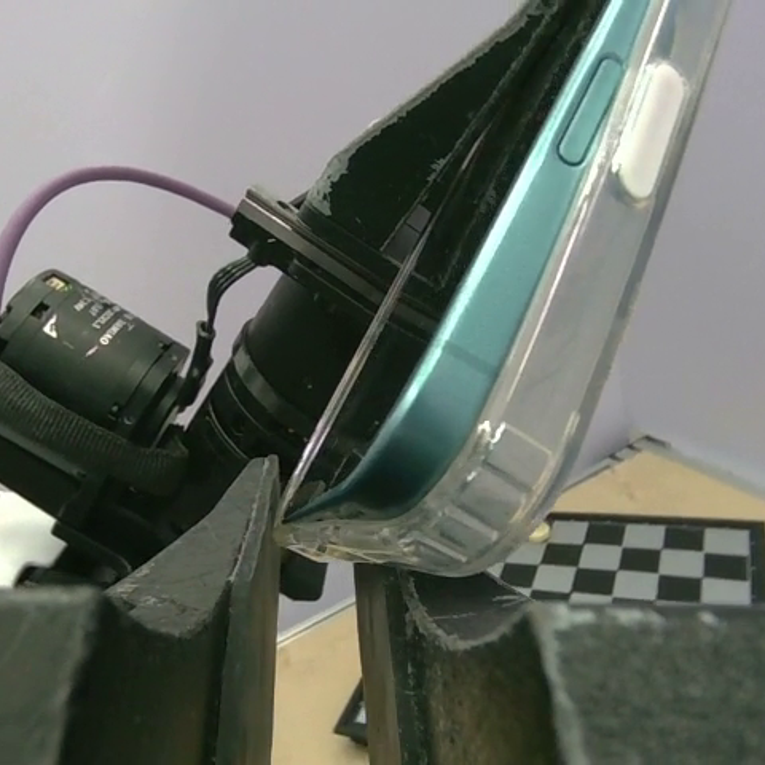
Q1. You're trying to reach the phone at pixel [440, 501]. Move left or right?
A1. Right.

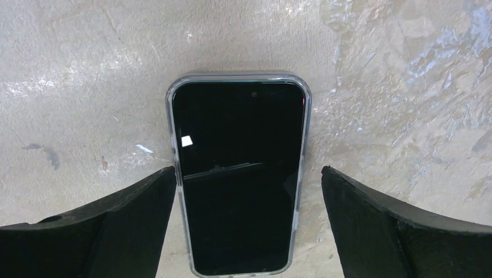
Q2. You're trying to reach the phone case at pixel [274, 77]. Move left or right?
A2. Right.

